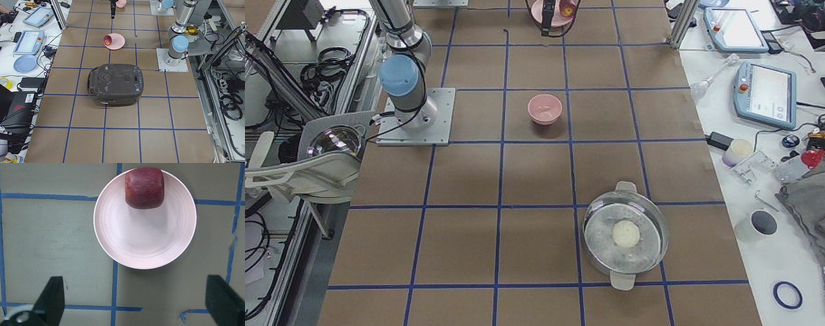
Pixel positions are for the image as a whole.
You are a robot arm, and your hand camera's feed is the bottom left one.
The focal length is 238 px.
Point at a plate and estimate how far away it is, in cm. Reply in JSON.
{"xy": [144, 240], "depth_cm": 48.0}
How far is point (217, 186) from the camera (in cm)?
46.7
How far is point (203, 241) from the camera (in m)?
0.488
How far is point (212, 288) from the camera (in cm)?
13.6
